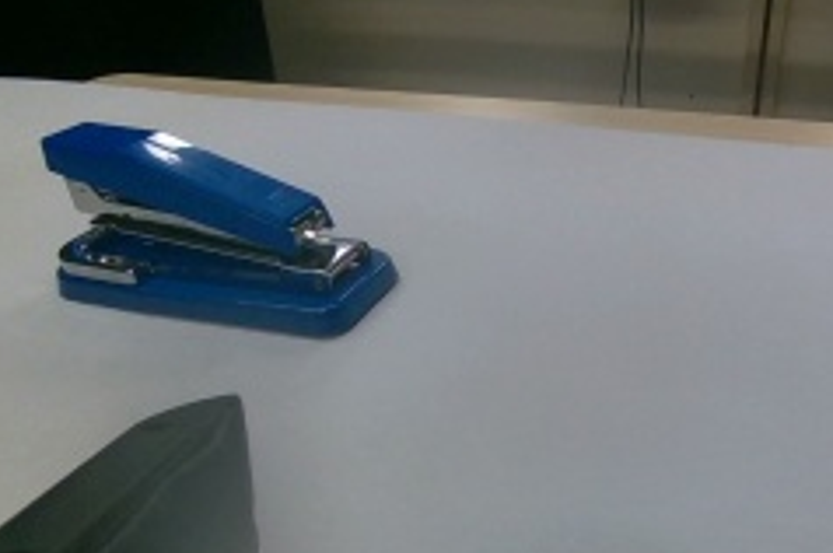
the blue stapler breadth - 5.7 centimeters
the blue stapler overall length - 12.7 centimeters
